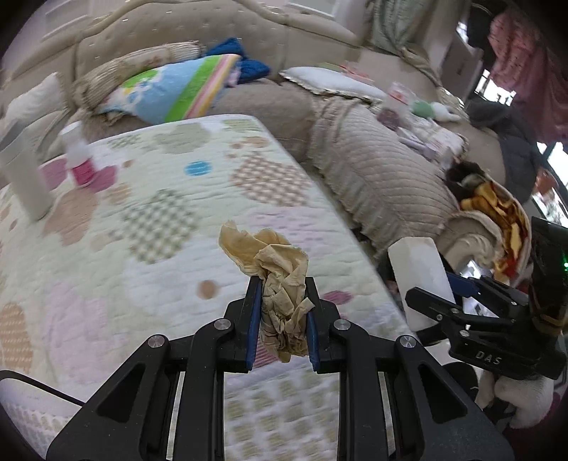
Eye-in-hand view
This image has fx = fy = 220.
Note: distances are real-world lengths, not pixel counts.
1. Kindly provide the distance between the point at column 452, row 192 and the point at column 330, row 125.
26.8 inches
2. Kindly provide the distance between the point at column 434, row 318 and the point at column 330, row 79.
57.2 inches
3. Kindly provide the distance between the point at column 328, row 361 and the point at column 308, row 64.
73.5 inches
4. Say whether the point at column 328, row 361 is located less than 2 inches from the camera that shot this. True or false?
false
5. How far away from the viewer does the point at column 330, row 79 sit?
44.2 inches
